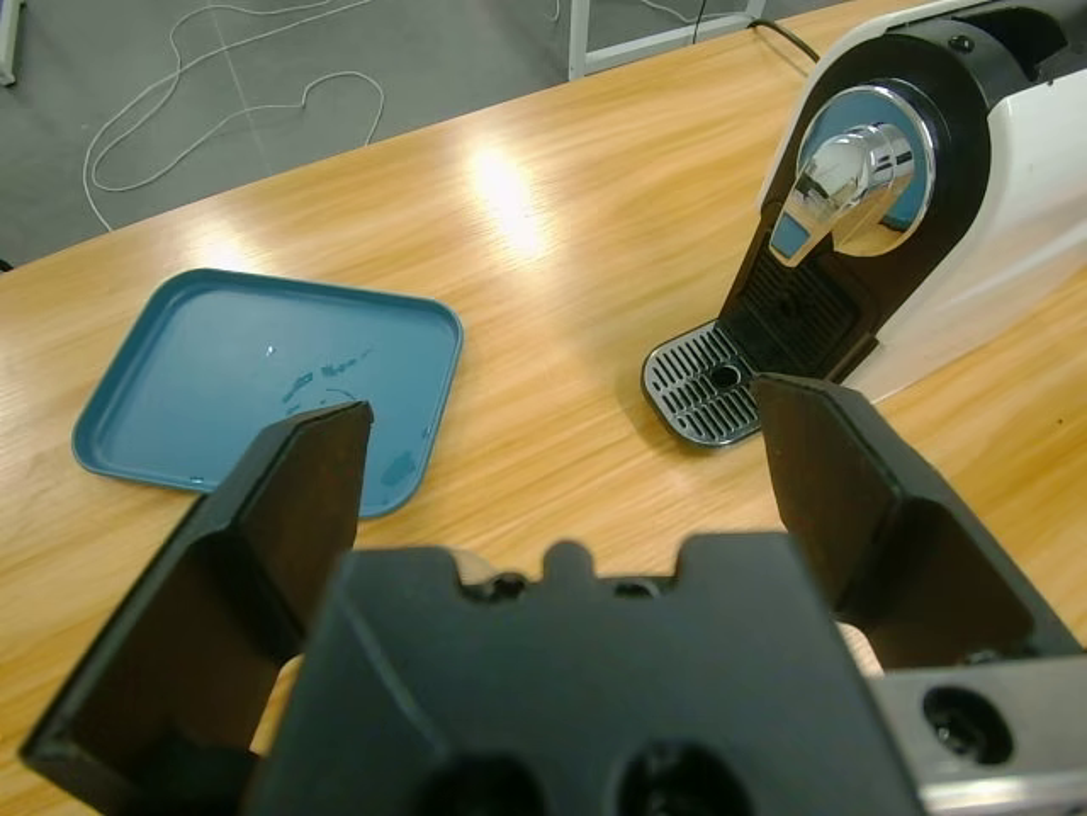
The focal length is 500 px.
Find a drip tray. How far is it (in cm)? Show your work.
Position in the image: (697, 378)
Edge pixels: (676, 337), (729, 443)
Size in the image = √((729 − 676)² + (443 − 337)²) = 119 px
True size ≈ 8.2 cm
Depth = focal length × true size / size in the image = 500 × 8.2 / 119 = 34.5 cm
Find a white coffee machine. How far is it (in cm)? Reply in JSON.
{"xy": [923, 199], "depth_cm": 18.6}
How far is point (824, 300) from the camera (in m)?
0.26
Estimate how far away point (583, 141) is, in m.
0.47
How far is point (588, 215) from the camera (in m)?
0.43
